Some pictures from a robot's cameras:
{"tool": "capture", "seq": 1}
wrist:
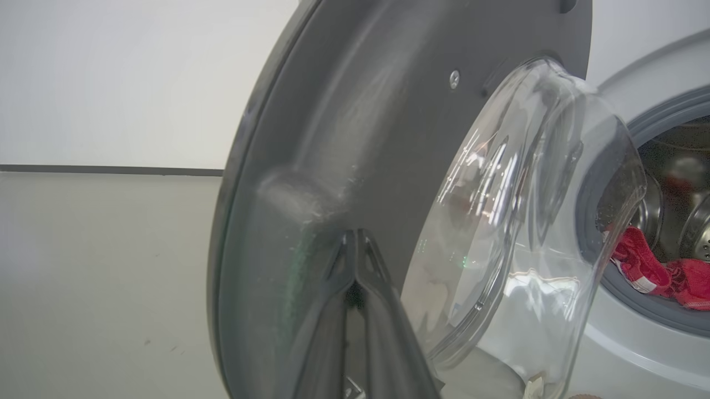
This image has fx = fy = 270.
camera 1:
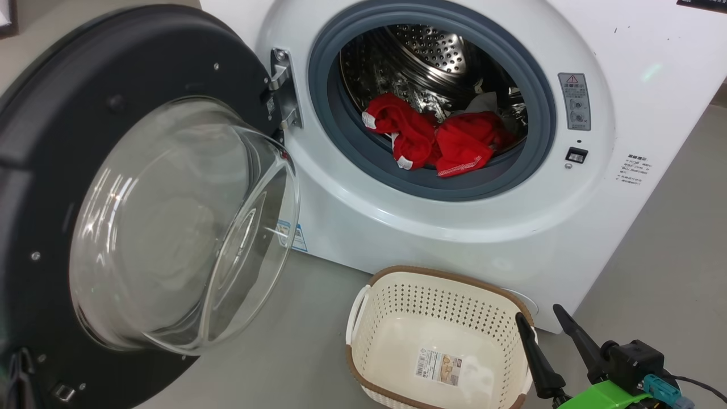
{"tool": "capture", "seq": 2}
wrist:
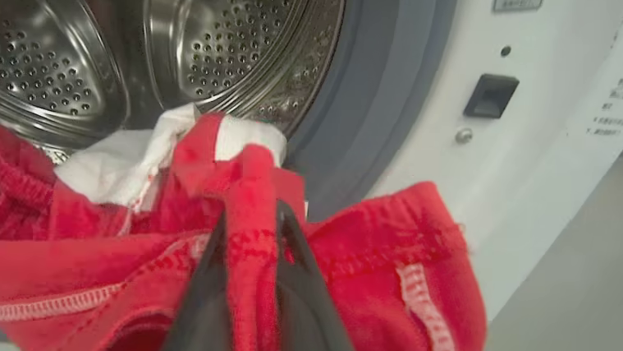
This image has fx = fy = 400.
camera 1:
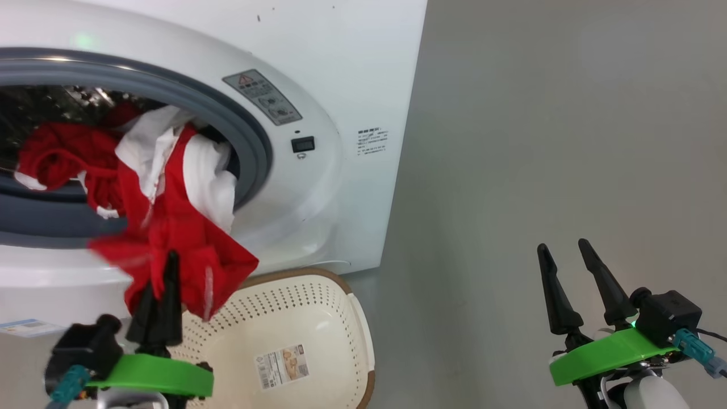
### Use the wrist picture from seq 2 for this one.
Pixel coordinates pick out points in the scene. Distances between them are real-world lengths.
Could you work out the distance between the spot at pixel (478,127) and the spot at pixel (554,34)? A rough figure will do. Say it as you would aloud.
Fifty-four millimetres.

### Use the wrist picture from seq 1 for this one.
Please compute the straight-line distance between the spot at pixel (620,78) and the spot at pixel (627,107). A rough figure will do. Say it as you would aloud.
Thirty-nine millimetres.

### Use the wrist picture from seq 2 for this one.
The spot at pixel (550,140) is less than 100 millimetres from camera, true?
No.

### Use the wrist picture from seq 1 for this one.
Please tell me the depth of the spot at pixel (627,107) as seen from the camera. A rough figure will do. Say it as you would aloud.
Three hundred forty-six millimetres.

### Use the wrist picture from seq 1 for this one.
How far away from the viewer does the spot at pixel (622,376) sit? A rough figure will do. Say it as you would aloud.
Four hundred fourteen millimetres.

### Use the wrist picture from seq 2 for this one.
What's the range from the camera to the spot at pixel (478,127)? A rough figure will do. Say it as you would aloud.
Two hundred eighteen millimetres.

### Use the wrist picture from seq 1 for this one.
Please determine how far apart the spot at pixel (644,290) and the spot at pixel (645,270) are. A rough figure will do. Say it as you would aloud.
Thirty-nine millimetres.

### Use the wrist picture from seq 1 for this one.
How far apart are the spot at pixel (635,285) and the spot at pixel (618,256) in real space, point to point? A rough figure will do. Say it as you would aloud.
Fifty-seven millimetres.

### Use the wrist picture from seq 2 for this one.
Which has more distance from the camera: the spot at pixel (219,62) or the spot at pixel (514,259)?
The spot at pixel (219,62).

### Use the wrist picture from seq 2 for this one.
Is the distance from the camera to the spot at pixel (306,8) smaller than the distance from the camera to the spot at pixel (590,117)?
No.

